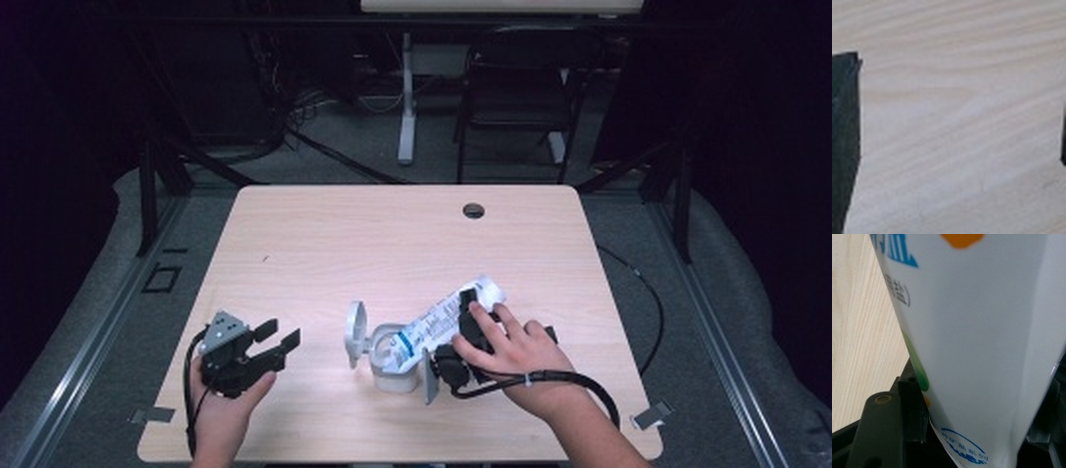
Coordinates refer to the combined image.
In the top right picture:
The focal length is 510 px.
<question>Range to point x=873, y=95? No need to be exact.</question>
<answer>24 centimetres</answer>
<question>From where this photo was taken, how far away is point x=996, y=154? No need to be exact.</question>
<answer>24 centimetres</answer>
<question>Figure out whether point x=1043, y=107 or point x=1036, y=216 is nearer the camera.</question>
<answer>Point x=1036, y=216</answer>
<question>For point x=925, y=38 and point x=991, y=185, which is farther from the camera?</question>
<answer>Point x=925, y=38</answer>
